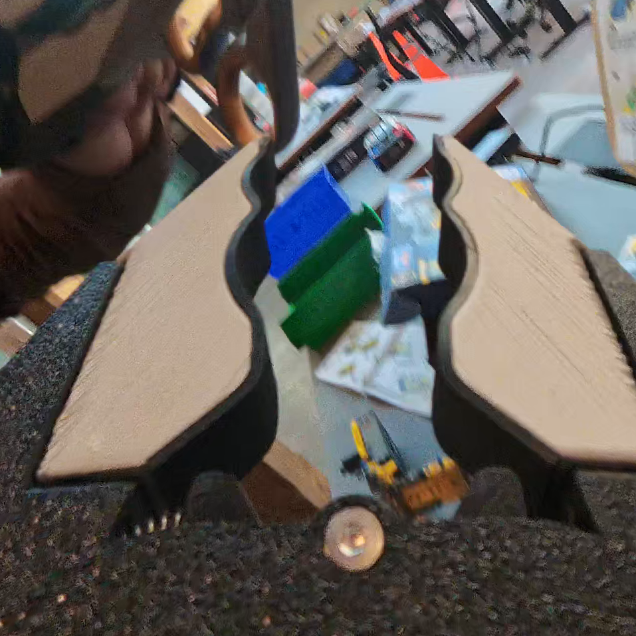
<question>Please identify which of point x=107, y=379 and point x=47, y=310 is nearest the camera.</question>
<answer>point x=107, y=379</answer>
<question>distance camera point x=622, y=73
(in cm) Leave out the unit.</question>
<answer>54.2</answer>
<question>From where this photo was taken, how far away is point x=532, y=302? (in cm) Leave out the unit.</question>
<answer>8.3</answer>
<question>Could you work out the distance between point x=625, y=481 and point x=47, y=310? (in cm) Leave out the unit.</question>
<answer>139.6</answer>
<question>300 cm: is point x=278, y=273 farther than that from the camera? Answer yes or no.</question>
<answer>no</answer>
